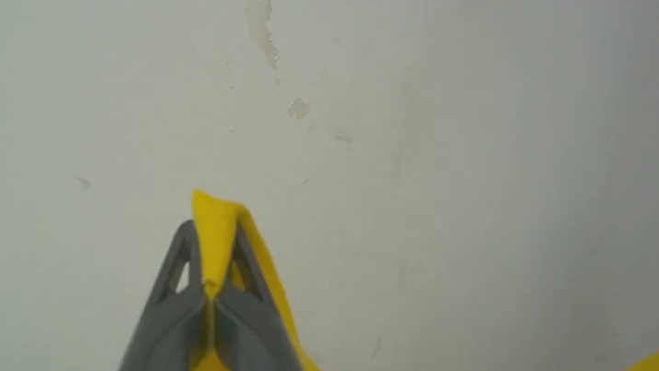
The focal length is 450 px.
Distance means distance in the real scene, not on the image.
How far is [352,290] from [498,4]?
29.1 centimetres

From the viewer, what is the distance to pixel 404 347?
0.477 meters

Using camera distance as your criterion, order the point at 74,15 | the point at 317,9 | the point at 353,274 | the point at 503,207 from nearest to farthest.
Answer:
1. the point at 74,15
2. the point at 317,9
3. the point at 353,274
4. the point at 503,207

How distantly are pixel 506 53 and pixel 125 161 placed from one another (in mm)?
357

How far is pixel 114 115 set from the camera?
320mm

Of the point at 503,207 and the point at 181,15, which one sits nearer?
the point at 181,15

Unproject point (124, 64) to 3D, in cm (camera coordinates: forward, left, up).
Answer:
(31.5, 15.2, 9.1)

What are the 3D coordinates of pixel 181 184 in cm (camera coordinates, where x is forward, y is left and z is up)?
(35.0, 11.7, 0.0)

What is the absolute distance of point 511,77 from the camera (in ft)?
1.529

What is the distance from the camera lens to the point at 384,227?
44.2 cm

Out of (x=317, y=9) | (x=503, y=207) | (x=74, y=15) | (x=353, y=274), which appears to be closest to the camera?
(x=74, y=15)

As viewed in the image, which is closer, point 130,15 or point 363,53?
point 130,15

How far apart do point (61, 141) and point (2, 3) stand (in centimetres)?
10.6

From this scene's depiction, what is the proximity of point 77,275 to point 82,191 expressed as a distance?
6.9 cm

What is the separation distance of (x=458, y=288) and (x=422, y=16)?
264mm

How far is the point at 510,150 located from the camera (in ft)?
1.589

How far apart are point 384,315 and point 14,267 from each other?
0.331 m

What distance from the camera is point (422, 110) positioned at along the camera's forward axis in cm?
43.2

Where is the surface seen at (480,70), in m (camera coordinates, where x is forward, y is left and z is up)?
(0.450, -0.134, 0.105)

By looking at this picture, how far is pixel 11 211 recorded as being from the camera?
30.4 centimetres

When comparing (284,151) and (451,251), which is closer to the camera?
(284,151)

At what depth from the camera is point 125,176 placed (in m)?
0.333

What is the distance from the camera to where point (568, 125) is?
0.506 meters
